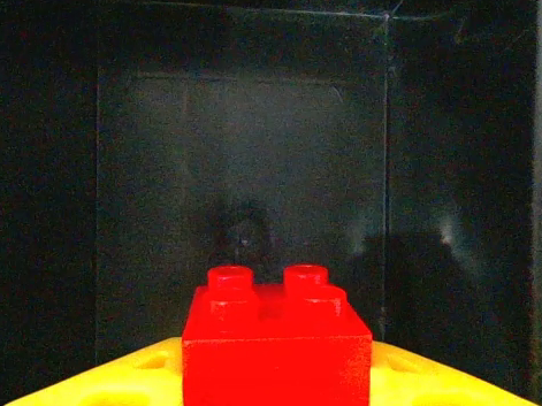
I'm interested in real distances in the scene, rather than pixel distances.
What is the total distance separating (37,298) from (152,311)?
0.167ft

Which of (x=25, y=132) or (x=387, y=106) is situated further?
(x=387, y=106)

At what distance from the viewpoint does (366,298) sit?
0.15m

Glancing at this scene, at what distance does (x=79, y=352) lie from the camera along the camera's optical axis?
128 millimetres

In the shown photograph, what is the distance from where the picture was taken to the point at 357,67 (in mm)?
159

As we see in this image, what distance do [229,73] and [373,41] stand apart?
0.05 meters

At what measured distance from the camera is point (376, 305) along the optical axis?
15.6cm

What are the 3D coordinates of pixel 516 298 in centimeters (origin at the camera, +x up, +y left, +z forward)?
(-1.9, -4.9, 8.9)

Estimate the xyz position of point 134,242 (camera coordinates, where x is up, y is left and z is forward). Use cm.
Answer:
(-1.3, 4.5, 14.8)

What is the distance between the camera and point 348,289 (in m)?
0.15

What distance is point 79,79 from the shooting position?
131 mm

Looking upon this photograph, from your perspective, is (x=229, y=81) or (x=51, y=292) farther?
(x=229, y=81)

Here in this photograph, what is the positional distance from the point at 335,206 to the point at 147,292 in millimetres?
69

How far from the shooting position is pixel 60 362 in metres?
0.11

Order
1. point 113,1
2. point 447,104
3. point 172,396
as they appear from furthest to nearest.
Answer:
point 113,1, point 447,104, point 172,396

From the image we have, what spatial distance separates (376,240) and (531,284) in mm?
73

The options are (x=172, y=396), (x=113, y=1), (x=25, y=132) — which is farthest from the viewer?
(x=113, y=1)

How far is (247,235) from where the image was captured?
15.2cm

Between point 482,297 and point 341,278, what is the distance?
59 millimetres

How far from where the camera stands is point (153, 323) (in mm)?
147

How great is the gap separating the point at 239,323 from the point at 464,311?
61mm

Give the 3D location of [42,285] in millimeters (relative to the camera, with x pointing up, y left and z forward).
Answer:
(-19, 53, 103)

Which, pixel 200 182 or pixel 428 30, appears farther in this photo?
pixel 200 182
